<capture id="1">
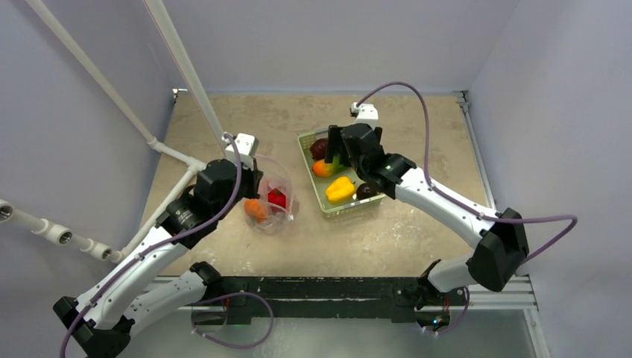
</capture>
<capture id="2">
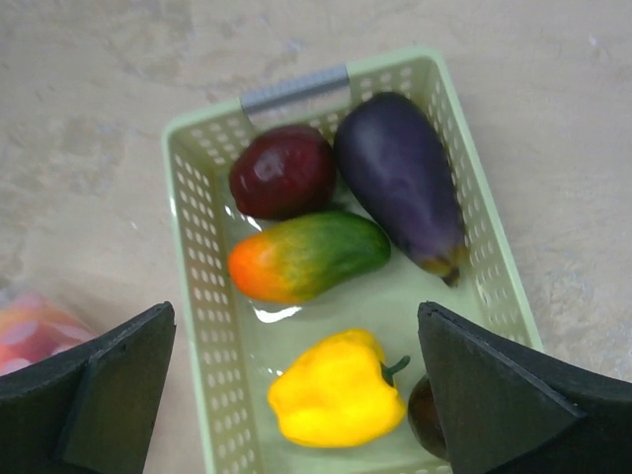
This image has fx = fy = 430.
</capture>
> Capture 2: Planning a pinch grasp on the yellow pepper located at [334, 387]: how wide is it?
2.7 inches
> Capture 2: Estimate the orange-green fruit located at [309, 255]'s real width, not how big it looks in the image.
2.3 inches
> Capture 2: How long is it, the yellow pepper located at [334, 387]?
3.8 inches
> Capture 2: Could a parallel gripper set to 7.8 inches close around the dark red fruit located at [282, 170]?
Yes
